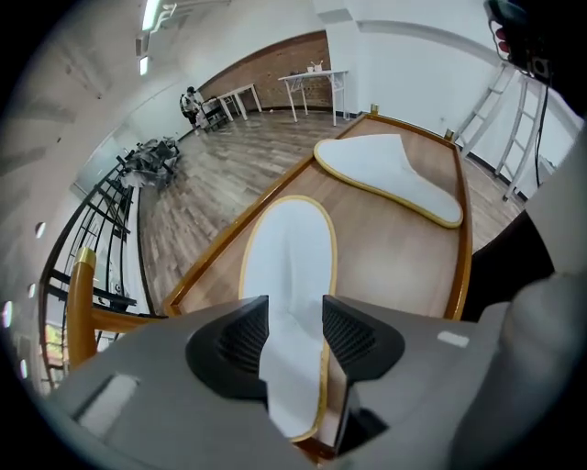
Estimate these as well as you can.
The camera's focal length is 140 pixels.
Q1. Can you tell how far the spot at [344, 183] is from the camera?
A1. I'd estimate 19.5 centimetres.

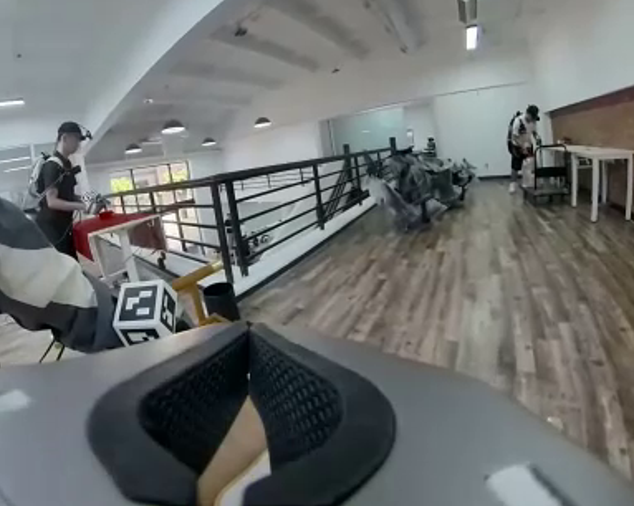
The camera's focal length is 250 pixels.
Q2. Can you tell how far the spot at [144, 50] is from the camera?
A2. I'd estimate 149.1 centimetres.

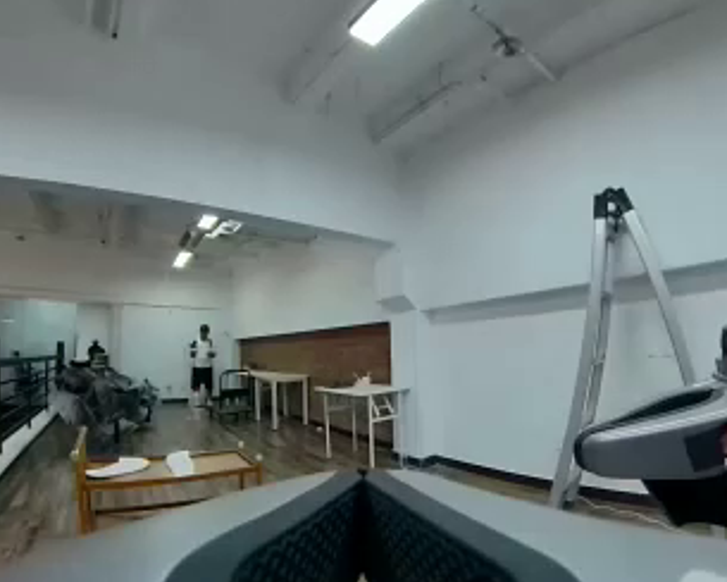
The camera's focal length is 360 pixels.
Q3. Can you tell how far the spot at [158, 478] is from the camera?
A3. I'd estimate 107.9 centimetres.

